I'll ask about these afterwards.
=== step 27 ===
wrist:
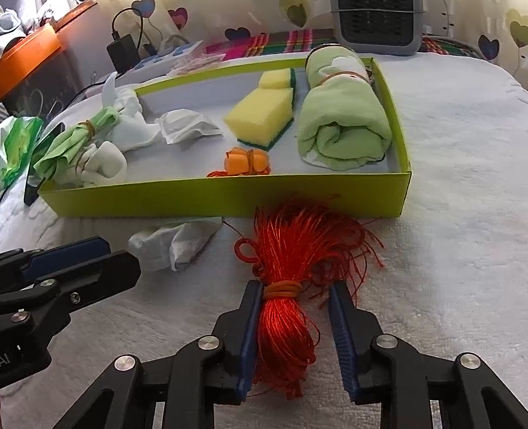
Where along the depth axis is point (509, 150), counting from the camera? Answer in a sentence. Along the camera's viewing axis, point (509, 150) is 15.1 cm out.
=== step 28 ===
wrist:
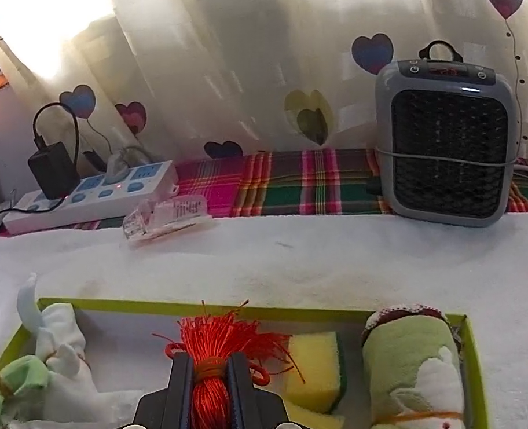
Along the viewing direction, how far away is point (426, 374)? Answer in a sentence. From the look of it, point (426, 374) is 12.5 cm from the camera.
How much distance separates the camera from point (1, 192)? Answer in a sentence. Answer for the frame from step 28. Measured from the camera, point (1, 192) is 53.4 cm away.
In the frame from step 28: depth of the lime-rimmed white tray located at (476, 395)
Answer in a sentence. The camera depth at the lime-rimmed white tray located at (476, 395) is 12.7 cm.
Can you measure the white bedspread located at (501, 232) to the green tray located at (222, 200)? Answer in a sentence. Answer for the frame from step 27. Going straight from the white bedspread located at (501, 232) to the green tray located at (222, 200) covers 15.9 cm.
